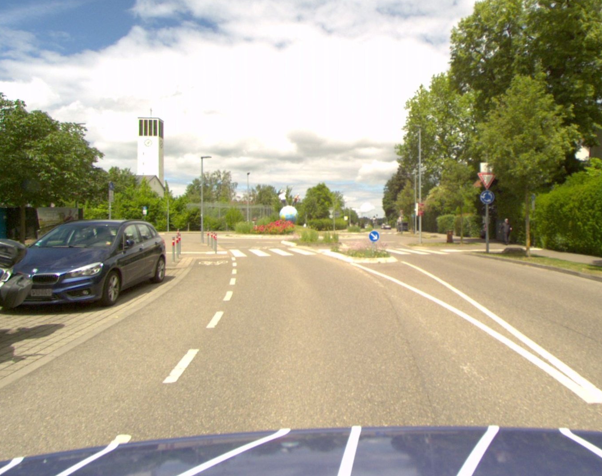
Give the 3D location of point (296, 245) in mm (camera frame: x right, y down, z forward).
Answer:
(-33, 440, 24104)

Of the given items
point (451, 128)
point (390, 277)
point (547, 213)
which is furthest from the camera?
point (451, 128)

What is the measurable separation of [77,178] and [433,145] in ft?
169

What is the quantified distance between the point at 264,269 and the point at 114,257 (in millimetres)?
6052

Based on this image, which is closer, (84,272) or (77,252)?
(84,272)

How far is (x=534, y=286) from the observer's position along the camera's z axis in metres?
9.07

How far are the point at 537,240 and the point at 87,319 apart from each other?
2290 centimetres

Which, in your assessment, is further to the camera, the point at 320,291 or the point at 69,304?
the point at 320,291

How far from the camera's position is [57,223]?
2710 cm

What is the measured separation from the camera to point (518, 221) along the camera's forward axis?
2496 centimetres

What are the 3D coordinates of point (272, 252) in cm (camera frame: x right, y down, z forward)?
(-118, 70, 2053)

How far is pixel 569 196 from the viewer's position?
18.3 metres

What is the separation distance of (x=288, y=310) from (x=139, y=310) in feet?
9.32

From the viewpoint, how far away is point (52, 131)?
64.9 ft

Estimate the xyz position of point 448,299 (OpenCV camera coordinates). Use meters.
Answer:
(2.98, 1.21, 7.71)

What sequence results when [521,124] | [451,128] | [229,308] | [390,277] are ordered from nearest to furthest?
1. [229,308]
2. [390,277]
3. [521,124]
4. [451,128]

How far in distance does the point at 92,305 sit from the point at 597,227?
59.9 feet

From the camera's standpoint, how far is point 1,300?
557cm

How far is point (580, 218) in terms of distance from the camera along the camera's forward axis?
17.2 meters

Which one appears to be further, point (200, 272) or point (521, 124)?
point (521, 124)

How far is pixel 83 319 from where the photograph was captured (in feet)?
25.1

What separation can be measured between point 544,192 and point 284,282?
762 inches

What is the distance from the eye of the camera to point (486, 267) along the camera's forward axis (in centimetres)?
1311
